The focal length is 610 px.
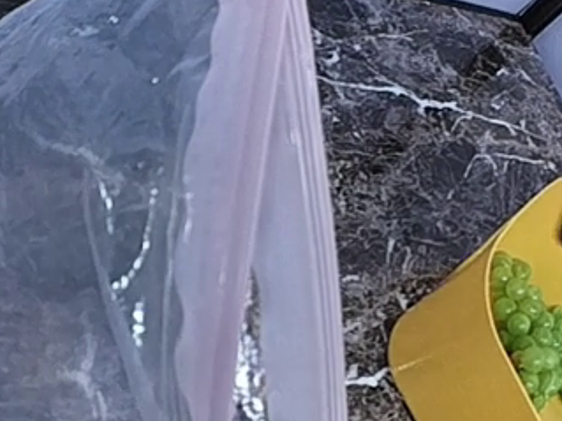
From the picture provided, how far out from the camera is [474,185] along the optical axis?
54.3 centimetres

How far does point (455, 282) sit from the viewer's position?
353 mm

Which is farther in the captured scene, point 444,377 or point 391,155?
point 391,155

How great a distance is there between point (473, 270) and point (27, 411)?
10.44 inches

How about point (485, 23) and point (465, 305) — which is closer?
point (465, 305)

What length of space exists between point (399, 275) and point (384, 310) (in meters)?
0.034

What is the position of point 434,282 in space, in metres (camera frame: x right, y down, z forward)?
(0.121, 0.056, 0.466)

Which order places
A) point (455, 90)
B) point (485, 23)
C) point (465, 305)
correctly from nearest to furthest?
point (465, 305) → point (455, 90) → point (485, 23)

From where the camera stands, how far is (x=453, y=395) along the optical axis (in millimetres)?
347

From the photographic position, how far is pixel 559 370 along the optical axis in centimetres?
44.8

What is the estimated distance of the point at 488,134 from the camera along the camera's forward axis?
591 mm

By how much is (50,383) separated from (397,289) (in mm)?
256

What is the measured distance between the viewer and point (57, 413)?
0.993ft

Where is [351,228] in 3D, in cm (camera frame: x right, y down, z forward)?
(5.2, 1.3, 44.9)

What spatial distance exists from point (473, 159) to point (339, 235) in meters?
0.197

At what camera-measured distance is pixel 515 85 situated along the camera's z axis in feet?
2.185

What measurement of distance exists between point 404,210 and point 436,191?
0.048 metres

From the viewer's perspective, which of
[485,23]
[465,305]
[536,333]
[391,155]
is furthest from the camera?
[485,23]

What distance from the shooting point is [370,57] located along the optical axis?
1.818ft

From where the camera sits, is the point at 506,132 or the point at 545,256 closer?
the point at 545,256

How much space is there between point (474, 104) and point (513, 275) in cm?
20.6

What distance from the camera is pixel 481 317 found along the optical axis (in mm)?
317

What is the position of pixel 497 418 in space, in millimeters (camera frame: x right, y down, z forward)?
(127, 118, 321)
